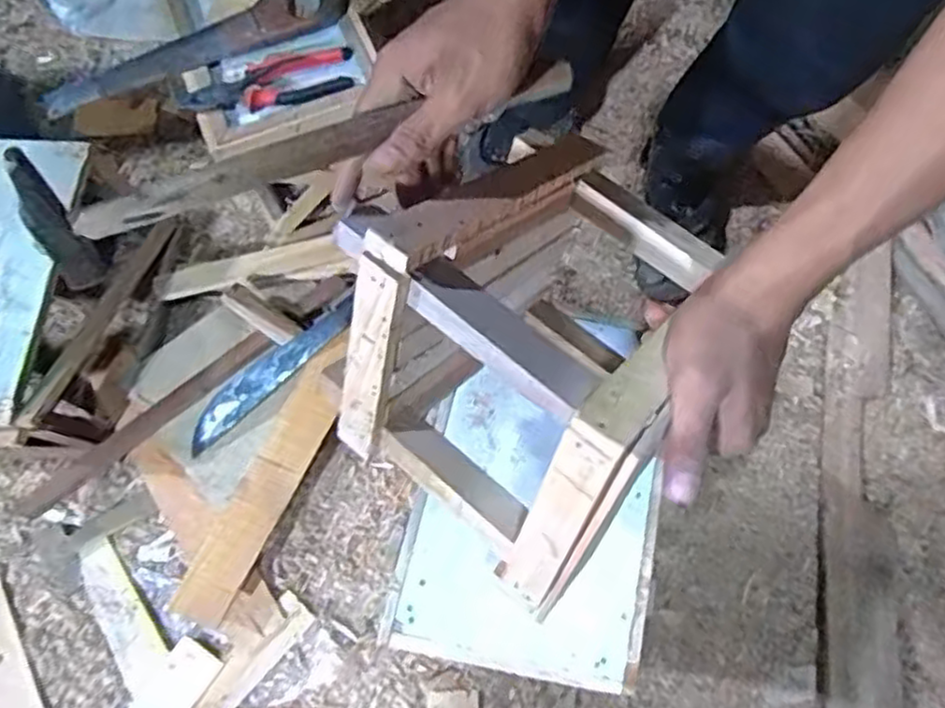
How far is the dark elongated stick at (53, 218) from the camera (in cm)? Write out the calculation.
Edges: (3, 153), (100, 285)
True span: about 7.5 cm
Apparent span = sqrt((100 - 3)^2 + (285 - 153)^2) = 164 px
Focal length: about 710 px
Distance from the camera = focal length * true span / apparent span = 710 * 7.5 / 164 = 32.5 cm
